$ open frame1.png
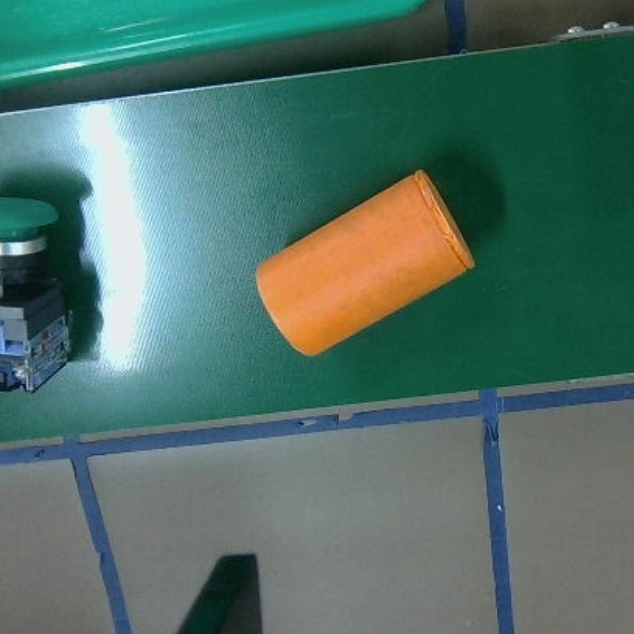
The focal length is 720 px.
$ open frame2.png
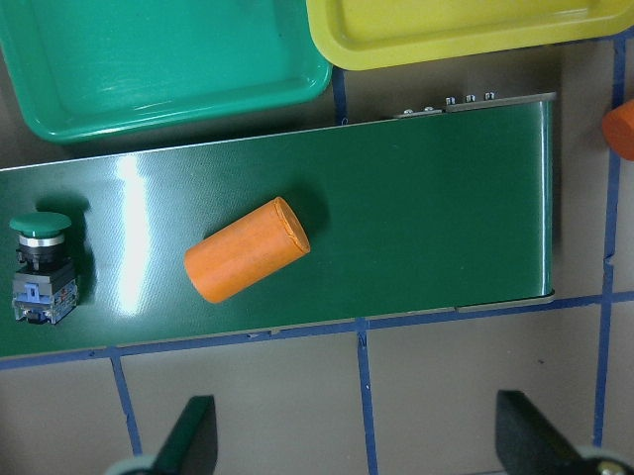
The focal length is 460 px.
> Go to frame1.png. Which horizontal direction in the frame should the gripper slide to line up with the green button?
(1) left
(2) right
1
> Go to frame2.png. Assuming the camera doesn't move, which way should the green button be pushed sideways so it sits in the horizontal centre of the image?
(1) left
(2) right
2
